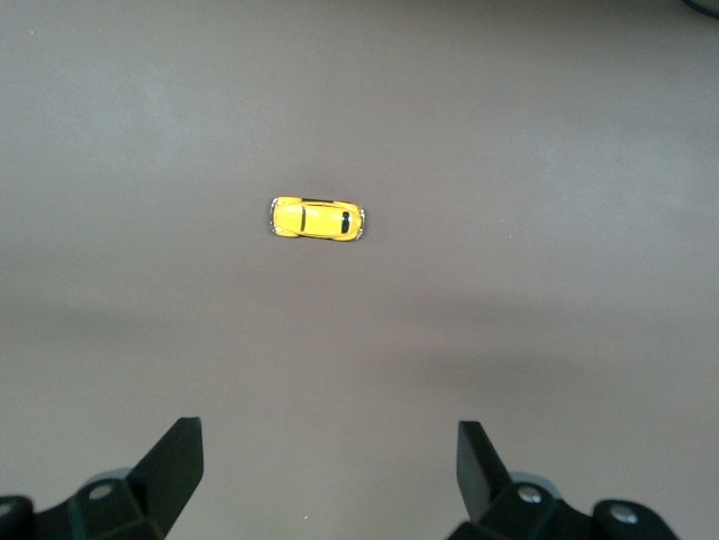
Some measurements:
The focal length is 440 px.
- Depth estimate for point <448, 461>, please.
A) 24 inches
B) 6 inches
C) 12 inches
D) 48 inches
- A)
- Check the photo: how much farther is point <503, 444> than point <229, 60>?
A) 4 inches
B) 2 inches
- A)
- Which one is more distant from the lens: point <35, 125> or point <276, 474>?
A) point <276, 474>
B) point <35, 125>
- A)
